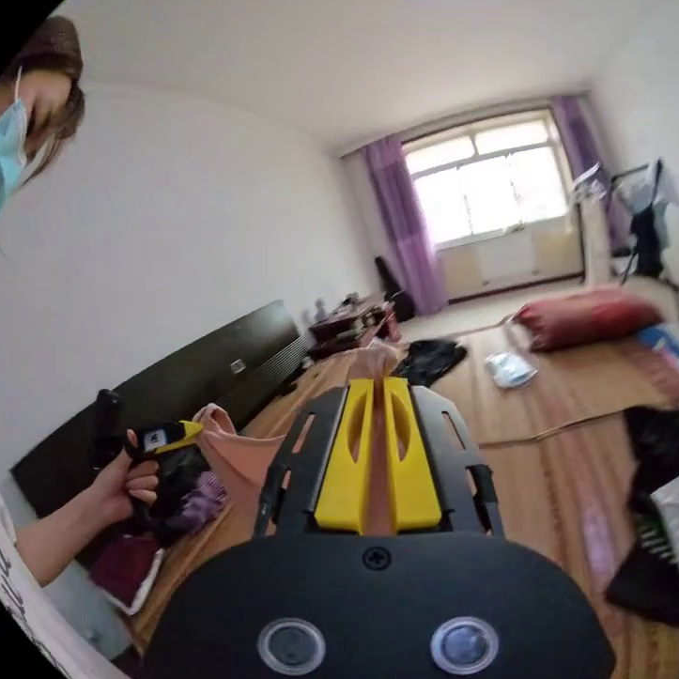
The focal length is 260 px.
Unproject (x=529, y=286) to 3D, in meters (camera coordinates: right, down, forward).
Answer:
(2.604, -0.760, 3.023)

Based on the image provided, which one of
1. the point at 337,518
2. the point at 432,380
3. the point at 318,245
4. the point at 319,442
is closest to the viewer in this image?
the point at 337,518

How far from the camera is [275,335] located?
1722mm

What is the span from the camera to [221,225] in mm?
1510

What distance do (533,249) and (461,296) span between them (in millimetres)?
1248

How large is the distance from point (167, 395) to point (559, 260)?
4331 millimetres

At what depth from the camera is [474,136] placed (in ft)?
8.823

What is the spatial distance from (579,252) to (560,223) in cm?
47.8

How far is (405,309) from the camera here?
3.471 m

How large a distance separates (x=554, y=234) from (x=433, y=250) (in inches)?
69.34

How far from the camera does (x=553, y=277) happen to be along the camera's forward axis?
2.834 m

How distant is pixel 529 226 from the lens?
2.799 m

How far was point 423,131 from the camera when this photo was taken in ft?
9.232

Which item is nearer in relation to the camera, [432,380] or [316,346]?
[432,380]

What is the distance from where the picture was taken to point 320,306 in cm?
217.1

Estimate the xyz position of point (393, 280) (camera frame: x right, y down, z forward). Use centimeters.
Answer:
(75.5, -83.7, 361.2)

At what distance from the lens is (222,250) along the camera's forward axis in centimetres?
149.9

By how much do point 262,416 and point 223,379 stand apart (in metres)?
0.278

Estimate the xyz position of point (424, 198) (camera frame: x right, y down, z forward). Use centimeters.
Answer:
(113.5, -199.3, 329.6)

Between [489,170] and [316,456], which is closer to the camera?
[316,456]

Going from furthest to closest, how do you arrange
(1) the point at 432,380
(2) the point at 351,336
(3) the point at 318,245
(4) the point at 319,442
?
(3) the point at 318,245, (2) the point at 351,336, (1) the point at 432,380, (4) the point at 319,442

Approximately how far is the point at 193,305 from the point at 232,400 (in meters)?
0.532
